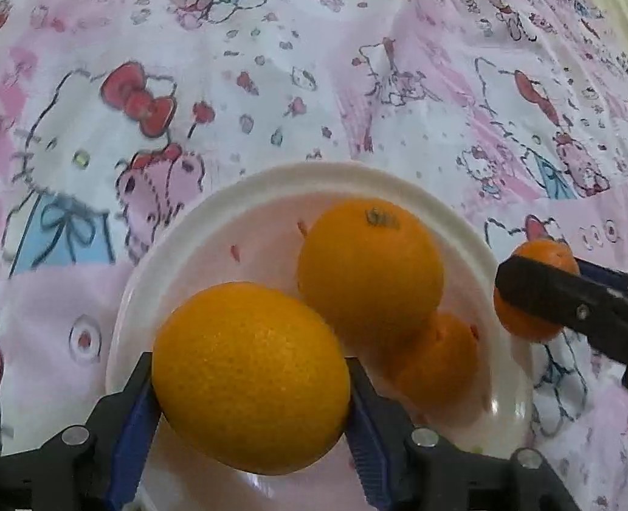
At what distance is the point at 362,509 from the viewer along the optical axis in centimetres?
14.2

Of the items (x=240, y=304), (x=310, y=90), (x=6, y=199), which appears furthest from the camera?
(x=310, y=90)

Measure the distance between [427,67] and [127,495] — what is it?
11.97 inches

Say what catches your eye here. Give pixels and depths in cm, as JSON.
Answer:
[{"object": "plate", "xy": [162, 269], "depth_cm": 13.8}]

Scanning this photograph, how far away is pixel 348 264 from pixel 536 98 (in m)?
0.28

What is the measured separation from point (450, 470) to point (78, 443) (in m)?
0.08

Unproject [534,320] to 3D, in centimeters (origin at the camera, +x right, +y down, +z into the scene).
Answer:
(8.8, 2.4, 12.8)

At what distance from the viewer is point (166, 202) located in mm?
163

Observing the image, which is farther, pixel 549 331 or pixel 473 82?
pixel 473 82

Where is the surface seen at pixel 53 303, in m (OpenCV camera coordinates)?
(-0.106, 0.020, 0.126)

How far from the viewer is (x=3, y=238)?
12.8 centimetres

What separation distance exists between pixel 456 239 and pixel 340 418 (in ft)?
0.42

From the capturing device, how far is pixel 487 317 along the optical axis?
0.18 meters

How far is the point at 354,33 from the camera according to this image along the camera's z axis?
0.757 feet

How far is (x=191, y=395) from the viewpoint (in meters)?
0.08

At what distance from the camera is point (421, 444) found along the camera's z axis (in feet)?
0.24

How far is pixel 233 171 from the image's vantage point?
0.18 metres

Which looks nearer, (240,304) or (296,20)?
(240,304)
